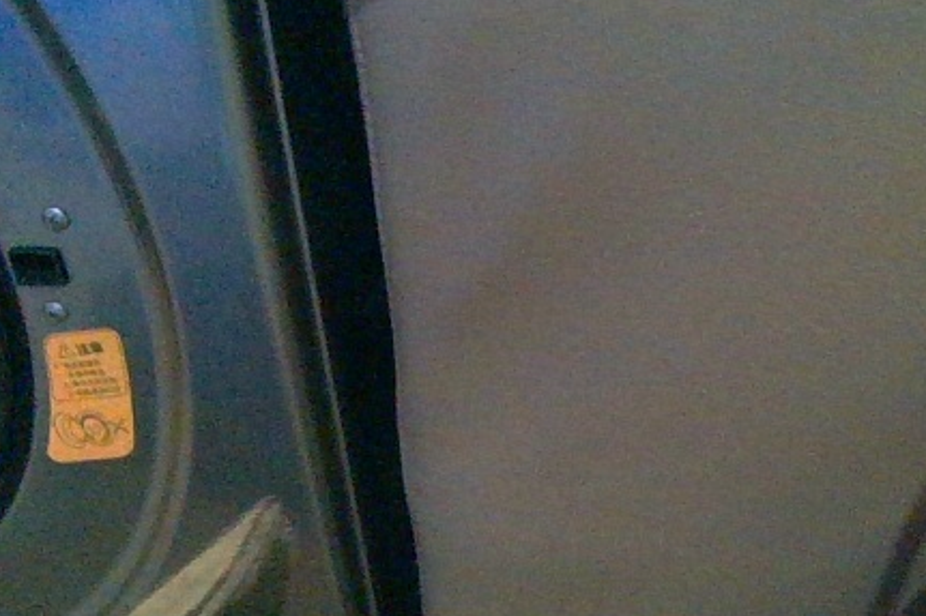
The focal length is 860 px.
Query: For the next grasp on the washing machine near x=89, y=372, shift left or shift right?
Result: Left.
Query: How far should I advance the hand so its fingertips are level with the washing machine near x=89, y=372?
Result: 7.5 inches.
